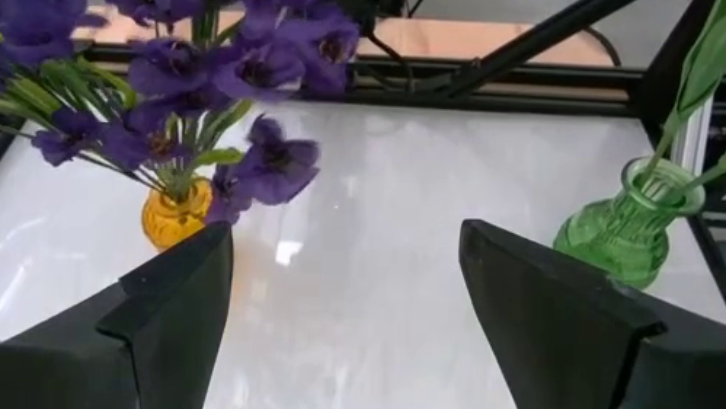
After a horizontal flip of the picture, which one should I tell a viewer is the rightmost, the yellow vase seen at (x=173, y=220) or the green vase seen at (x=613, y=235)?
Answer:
the yellow vase
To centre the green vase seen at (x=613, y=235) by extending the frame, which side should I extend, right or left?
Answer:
right
